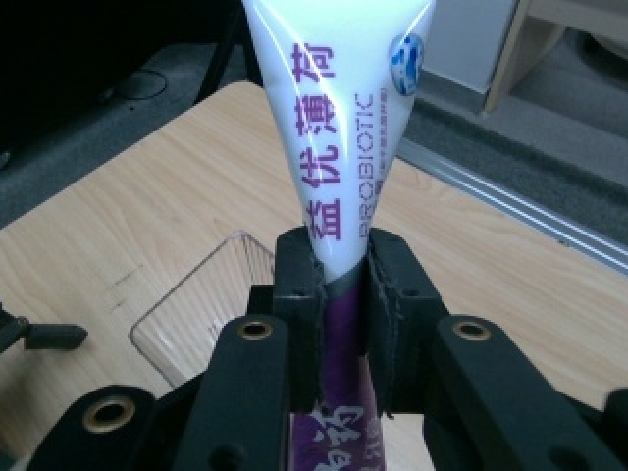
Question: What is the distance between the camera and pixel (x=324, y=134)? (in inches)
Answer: 3.2

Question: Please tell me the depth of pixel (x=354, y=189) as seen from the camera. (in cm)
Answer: 8.4

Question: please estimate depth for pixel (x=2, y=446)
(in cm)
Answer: 29.8

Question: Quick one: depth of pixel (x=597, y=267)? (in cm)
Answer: 37.2

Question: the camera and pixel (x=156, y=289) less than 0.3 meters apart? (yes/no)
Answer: No.

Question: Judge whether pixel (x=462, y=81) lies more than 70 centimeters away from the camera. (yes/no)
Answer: Yes.

